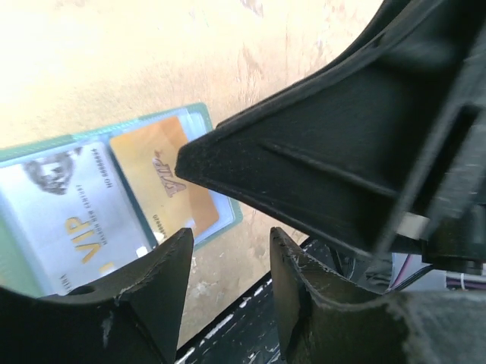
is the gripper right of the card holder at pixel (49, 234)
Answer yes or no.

Yes

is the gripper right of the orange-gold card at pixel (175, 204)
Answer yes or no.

Yes

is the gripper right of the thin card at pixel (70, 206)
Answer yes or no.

Yes

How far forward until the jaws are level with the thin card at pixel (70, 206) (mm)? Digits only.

24

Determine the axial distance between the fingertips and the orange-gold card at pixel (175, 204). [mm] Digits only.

54

